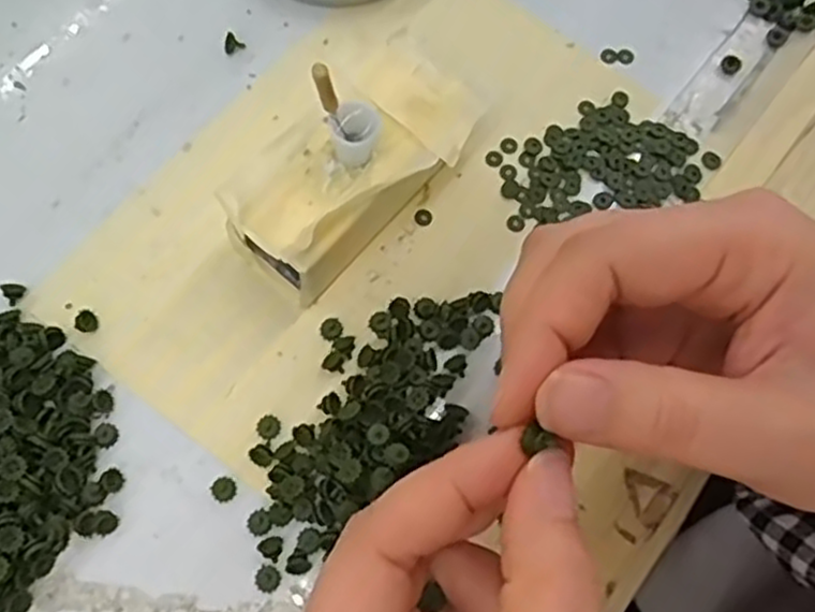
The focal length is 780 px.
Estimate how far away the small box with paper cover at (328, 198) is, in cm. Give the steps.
Edge pixels: (247, 258), (440, 70)
Actual size ≈ 8.4 cm
Size in pixels = sqrt((440 - 247)^2 + (258 - 70)^2) = 269 px
Depth = focal length * actual size / size in pixels = 780 * 8.4 / 269 = 24.4 cm
